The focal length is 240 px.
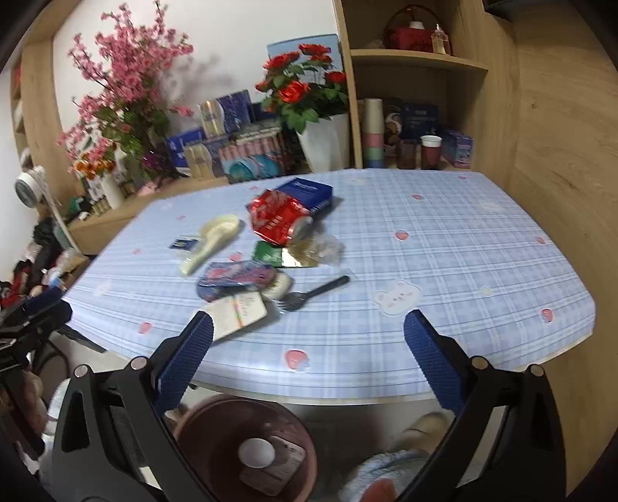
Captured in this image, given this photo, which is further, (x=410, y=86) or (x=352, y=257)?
(x=410, y=86)

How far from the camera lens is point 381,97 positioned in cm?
78.4

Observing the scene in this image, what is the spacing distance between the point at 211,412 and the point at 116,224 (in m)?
1.074

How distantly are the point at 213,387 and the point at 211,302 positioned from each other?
0.127 m

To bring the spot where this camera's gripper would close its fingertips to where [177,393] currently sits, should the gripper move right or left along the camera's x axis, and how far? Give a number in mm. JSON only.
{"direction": "left", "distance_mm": 51}

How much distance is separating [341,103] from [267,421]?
86.3 cm

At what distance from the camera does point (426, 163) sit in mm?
658

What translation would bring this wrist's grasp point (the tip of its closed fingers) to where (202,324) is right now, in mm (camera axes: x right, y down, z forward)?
(-50, -1, -32)

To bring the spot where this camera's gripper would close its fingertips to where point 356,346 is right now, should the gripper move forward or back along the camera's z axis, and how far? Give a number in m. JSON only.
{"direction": "forward", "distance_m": 0.122}

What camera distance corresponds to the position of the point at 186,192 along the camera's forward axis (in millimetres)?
875

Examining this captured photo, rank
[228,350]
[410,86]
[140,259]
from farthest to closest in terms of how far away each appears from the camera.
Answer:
1. [410,86]
2. [140,259]
3. [228,350]

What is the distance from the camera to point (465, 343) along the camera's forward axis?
0.723 ft

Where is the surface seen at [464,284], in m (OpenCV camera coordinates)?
(0.224, 0.053, 0.288)

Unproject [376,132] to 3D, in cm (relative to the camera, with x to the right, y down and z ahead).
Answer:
(19.6, -33.8, 62.3)

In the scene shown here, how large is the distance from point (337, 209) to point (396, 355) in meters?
0.337

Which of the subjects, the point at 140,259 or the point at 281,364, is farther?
the point at 140,259

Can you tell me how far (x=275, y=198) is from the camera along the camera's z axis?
0.403 meters

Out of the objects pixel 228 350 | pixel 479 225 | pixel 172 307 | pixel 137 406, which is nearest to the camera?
pixel 137 406

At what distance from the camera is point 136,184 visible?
3.664 feet

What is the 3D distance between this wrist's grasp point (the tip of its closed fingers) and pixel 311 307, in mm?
182

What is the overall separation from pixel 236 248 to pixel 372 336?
0.295m

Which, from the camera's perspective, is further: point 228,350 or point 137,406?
point 228,350

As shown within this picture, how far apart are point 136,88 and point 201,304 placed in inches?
40.23

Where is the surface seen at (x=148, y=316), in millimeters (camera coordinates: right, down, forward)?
(-271, 115, 322)

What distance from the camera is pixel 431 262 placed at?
336 mm

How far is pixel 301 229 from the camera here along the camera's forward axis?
15.22 inches

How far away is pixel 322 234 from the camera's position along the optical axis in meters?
0.435
